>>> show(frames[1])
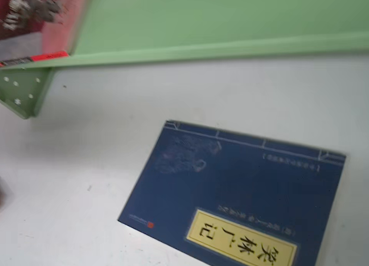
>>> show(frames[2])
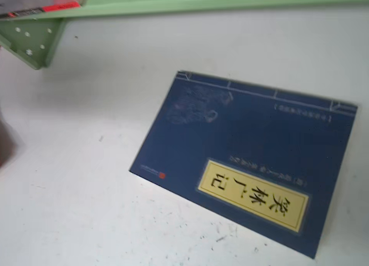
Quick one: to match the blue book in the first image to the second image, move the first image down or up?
up
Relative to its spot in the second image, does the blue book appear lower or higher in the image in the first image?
lower
